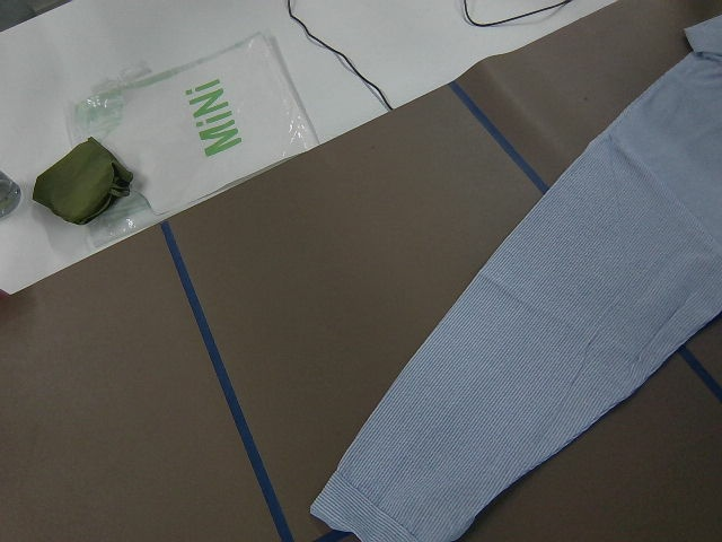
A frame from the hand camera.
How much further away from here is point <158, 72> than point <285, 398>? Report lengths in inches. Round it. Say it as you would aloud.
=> fifteen inches
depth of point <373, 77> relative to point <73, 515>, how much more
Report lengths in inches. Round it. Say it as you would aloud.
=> fourteen inches
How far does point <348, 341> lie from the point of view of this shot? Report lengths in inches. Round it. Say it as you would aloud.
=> twenty-one inches
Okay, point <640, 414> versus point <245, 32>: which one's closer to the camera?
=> point <640, 414>
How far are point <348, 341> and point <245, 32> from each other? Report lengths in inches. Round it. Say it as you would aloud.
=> twenty-six inches
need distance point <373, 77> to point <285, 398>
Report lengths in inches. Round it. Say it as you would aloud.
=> twenty-two inches
